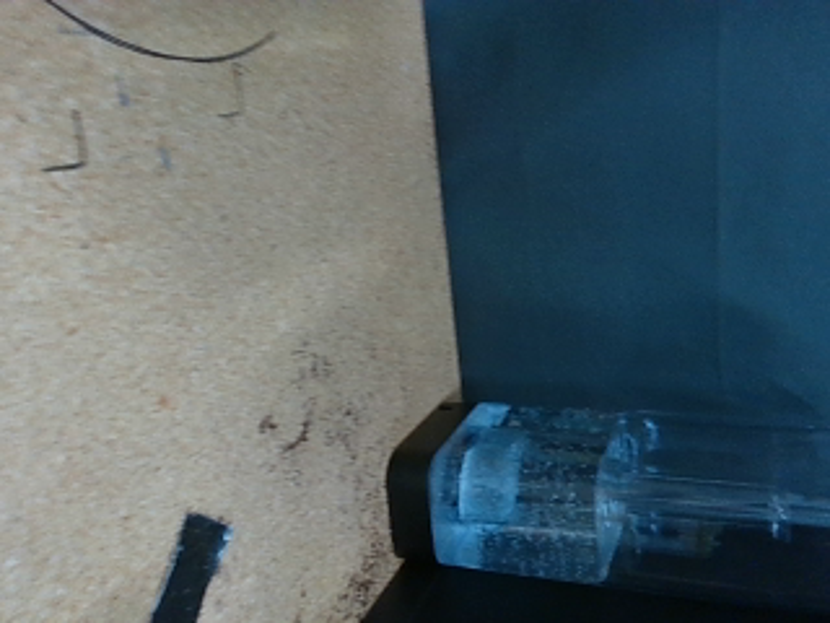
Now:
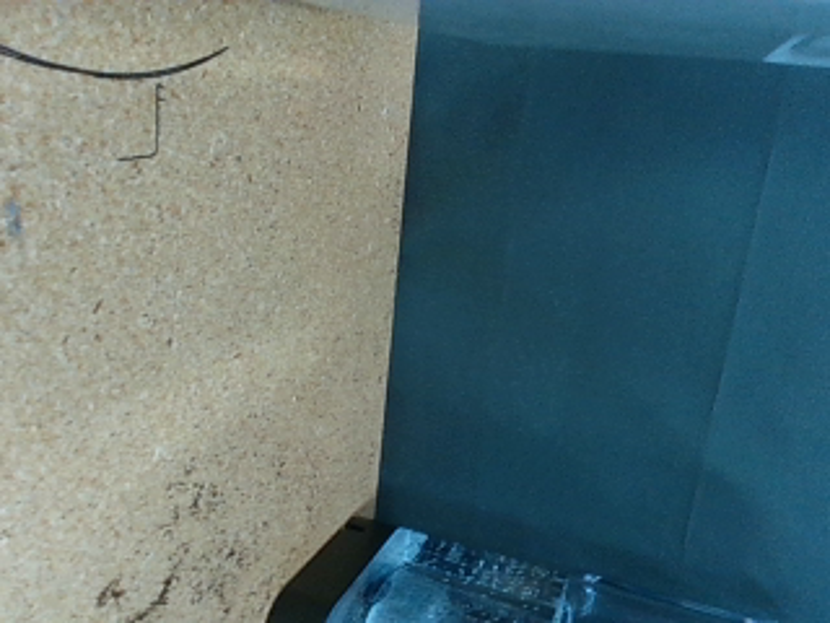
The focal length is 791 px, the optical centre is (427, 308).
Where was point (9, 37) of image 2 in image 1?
[143, 41]
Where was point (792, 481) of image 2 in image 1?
[795, 298]
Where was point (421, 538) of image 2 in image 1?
[503, 408]
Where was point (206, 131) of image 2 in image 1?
[271, 93]
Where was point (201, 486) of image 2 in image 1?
[315, 356]
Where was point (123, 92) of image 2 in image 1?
[214, 70]
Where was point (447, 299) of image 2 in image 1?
[486, 212]
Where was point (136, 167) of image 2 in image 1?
[230, 121]
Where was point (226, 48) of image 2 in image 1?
[275, 32]
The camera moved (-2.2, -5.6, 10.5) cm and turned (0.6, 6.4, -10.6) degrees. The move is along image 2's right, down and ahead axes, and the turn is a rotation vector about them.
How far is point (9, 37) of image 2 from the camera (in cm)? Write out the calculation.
Same point in image 1: (143, 41)
Lens distortion: small
Without the rotation = (143, 41) rotated by (-0.6, -6.4, 10.6) degrees = (97, -19)
Disparity in x = 97 - 9 = 88 px
Pixels from centre = 97 - 427 = -330 px
Depth = (focal length * move right - pixels from centre * move ahead) / disparity = (791 * (-2.2) - (-330) * 10.5) / 88 = (-1740.2 - (-3465)) / 88 = 1724.8 / 88 = 19.6 cm
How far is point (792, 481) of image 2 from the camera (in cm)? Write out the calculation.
Same point in image 1: (795, 298)
Lens distortion: small
Without the rotation = (795, 298) rotated by (-0.6, -6.4, 10.6) degrees = (688, 364)
Disparity in y = 364 - 481 = -117 px
Pixels from centre = 364 - 308 = 56 px
Depth = (focal length * move down - pixels from centre * move ahead) / disparity = (791 * (-5.6) - 56 * 10.5) / (-117) = (-4429.6 - 588) / (-117) = -5017.6 / (-117) = 42.9 cm
